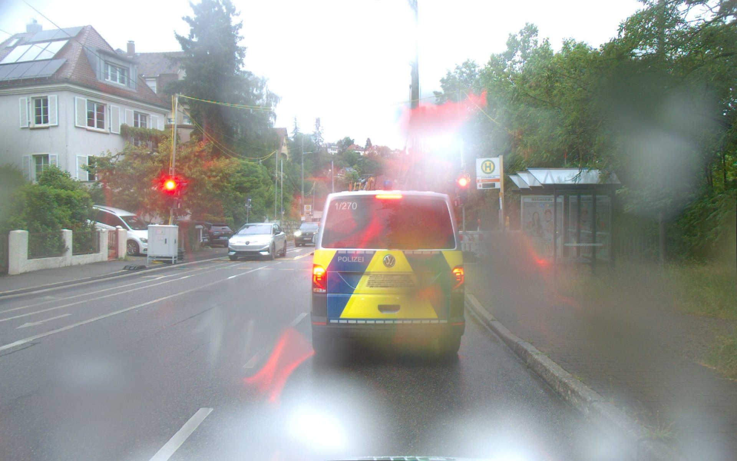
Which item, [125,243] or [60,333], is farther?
[125,243]

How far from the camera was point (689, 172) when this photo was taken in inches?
708

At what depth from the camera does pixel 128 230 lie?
23619 millimetres

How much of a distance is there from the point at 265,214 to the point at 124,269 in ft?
84.3

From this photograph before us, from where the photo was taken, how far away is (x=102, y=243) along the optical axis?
2186cm

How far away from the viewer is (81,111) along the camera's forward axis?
3435cm

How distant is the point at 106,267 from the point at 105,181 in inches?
419

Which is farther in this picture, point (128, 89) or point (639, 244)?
point (128, 89)

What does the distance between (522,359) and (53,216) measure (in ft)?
55.0

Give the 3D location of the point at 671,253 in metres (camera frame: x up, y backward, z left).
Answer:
(-0.81, -19.76, -9.49)

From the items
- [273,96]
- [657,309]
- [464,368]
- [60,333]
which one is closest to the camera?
[464,368]

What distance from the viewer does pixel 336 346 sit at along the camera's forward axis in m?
6.95

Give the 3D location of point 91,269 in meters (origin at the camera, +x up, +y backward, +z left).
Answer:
(-1.27, -19.30, 8.82)

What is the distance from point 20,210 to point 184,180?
10837 millimetres

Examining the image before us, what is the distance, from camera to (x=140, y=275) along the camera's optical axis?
18414 mm

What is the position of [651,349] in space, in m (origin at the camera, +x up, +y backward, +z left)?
(-1.36, -7.25, -3.24)

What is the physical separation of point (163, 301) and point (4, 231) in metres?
7.81

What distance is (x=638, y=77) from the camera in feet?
46.1

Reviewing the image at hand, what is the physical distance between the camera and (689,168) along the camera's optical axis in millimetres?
18180

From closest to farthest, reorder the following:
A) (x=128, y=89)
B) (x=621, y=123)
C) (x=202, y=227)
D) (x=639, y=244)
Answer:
(x=621, y=123)
(x=639, y=244)
(x=202, y=227)
(x=128, y=89)

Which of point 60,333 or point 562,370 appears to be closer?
point 562,370

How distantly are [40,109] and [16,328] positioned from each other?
29484 millimetres

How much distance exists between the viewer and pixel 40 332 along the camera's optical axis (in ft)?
28.5
